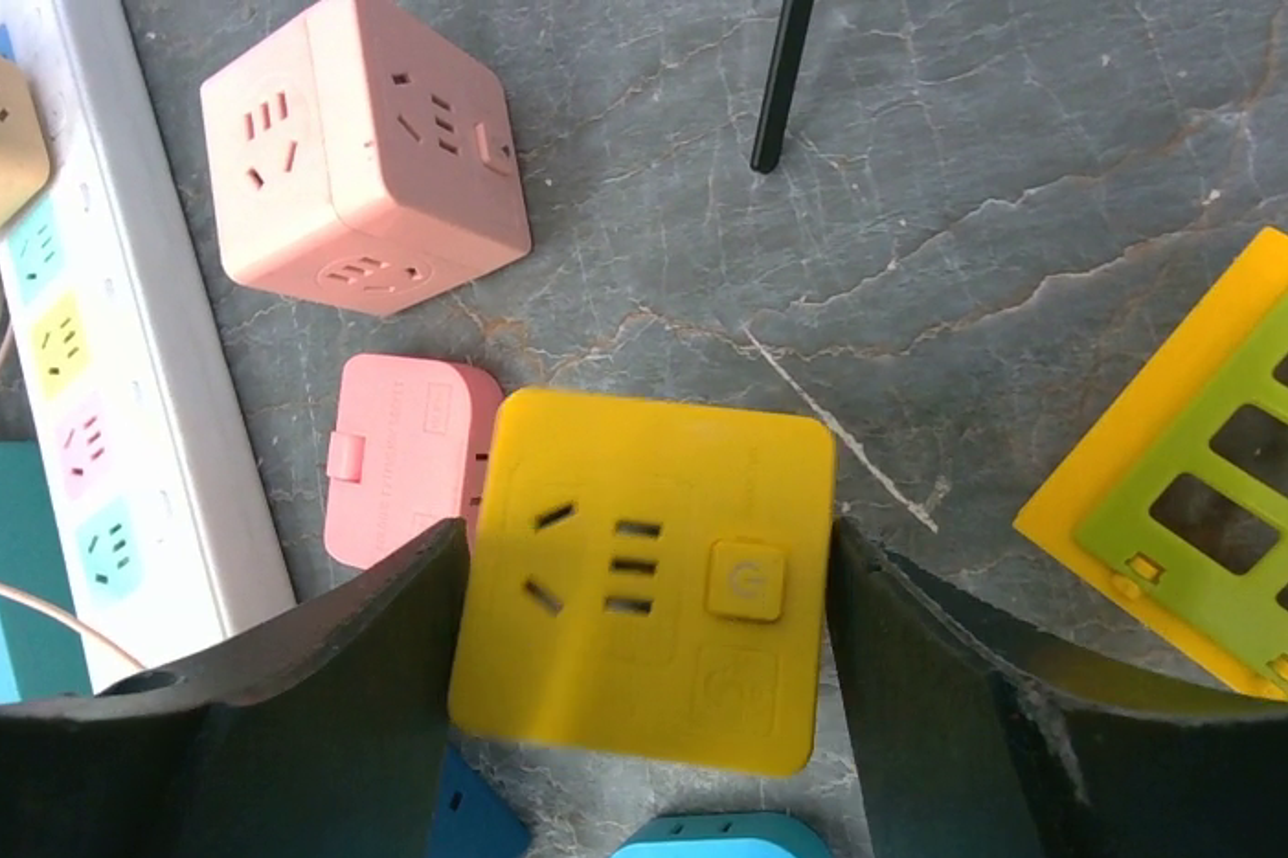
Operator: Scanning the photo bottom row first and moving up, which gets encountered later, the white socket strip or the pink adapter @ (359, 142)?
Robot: the pink adapter
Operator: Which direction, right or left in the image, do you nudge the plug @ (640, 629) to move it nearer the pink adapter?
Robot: left
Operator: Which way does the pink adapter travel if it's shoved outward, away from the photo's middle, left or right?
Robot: left
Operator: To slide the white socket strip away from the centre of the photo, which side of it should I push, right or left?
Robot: right
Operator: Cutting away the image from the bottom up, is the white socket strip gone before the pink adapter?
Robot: yes
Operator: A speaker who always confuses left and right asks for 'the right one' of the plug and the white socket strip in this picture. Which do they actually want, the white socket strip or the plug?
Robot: the white socket strip
